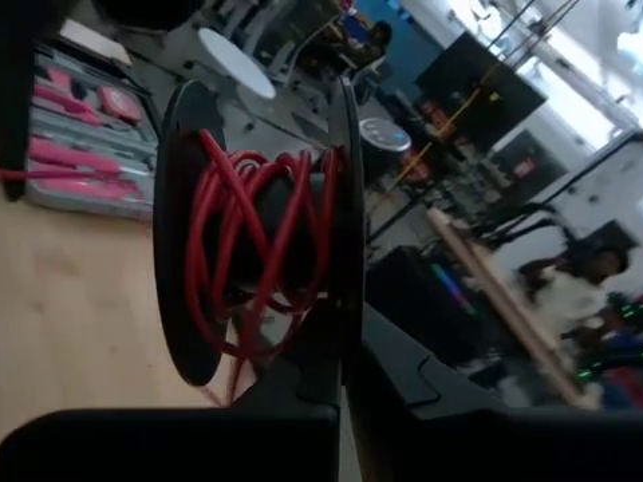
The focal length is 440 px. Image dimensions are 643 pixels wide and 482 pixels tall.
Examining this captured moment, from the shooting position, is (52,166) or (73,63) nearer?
(52,166)

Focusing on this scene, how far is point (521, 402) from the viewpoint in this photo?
93.40 inches

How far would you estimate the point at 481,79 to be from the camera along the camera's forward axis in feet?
7.753

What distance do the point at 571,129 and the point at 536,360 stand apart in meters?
3.049

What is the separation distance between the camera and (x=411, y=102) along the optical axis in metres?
2.777

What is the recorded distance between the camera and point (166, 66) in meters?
2.905

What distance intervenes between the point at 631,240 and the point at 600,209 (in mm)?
354

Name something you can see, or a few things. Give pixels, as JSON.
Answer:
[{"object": "black spool", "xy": [256, 248]}]

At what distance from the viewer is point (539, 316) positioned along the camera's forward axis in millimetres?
2557

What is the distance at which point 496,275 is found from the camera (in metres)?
2.385

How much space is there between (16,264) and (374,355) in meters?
0.395

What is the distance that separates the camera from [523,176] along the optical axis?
4.383m

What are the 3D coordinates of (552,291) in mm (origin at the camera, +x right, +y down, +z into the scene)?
(1566, 342, 3022)

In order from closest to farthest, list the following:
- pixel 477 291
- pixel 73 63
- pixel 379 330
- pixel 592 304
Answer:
1. pixel 379 330
2. pixel 73 63
3. pixel 477 291
4. pixel 592 304

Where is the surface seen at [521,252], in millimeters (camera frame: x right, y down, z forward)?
(1431, 82, 3184)

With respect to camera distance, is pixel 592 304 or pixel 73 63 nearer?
pixel 73 63

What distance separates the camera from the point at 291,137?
12.706 feet

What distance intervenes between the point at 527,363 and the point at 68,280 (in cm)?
234.9
